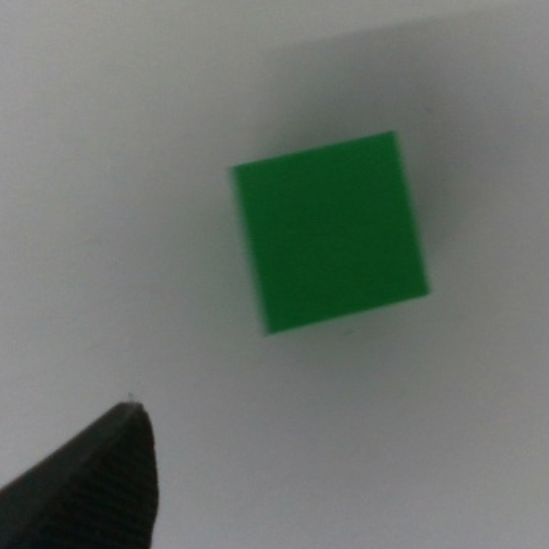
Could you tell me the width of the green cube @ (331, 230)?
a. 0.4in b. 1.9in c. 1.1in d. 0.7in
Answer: b.
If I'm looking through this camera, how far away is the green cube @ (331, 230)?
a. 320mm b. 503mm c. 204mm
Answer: c.
